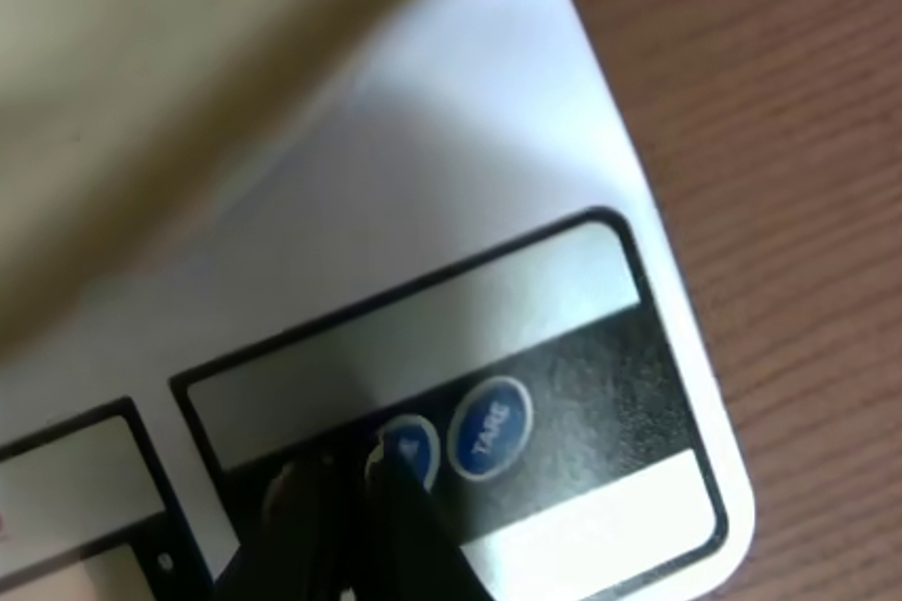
[request] Jaw opening for the TARE button located at (492, 418)?
[reply] 1.1 centimetres
[request] Let me know the length of the TARE button located at (492, 418).
[reply] 1.6 centimetres
[request] Camera distance of the scale?
[reply] 9.5 centimetres
